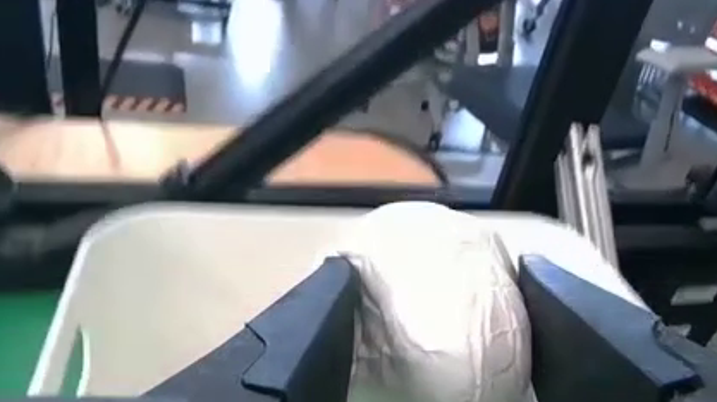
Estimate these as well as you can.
From the camera, how far is the whitish mushroom @ [435, 344], in m? Roughly is fine.
roughly 0.09m

From the camera, how far is point [413, 21], in m? Roughly is fine.
roughly 0.27m

From the camera, how far is point [334, 275], in m? Roughly is fine.
roughly 0.10m

From the camera, how far is point [257, 160], in m? Roughly is fine.
roughly 0.27m

From the camera, how far is point [401, 261], in m? Roughly is fine.
roughly 0.10m

From the camera, how far is point [631, 347], in m? Roughly is fine.
roughly 0.07m

